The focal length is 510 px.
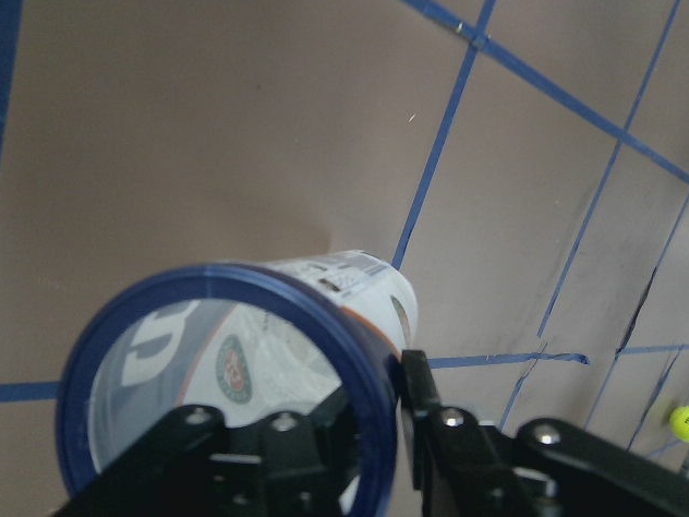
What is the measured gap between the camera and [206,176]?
0.834ft

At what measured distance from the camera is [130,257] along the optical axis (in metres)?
0.247

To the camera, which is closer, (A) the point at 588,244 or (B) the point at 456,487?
(B) the point at 456,487

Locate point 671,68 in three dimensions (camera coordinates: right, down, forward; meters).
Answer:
(0.320, -0.187, 0.491)

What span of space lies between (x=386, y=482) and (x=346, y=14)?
0.229 meters

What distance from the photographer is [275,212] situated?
0.937 ft

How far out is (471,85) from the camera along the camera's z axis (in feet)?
1.113

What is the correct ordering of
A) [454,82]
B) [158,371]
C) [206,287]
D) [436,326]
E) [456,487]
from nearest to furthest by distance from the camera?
[456,487]
[206,287]
[158,371]
[454,82]
[436,326]

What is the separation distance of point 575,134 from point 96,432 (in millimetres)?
422

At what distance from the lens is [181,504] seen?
0.295ft

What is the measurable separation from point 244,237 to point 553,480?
0.693 ft

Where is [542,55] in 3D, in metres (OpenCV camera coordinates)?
(0.145, -0.149, 0.370)

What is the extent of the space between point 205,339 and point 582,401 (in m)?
0.632

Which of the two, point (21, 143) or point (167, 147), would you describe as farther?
point (167, 147)

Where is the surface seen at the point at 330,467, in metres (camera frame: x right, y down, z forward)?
(-0.002, 0.036, 0.089)

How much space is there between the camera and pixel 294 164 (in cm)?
28.2

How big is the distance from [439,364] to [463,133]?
0.655ft

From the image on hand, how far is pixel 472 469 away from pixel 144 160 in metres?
0.201

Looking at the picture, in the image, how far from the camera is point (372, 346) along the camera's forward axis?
142mm

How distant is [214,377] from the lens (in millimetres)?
195

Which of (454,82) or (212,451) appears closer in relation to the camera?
(212,451)

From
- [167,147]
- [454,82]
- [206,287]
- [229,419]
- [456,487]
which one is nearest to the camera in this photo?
[456,487]

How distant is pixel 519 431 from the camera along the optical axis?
107 mm
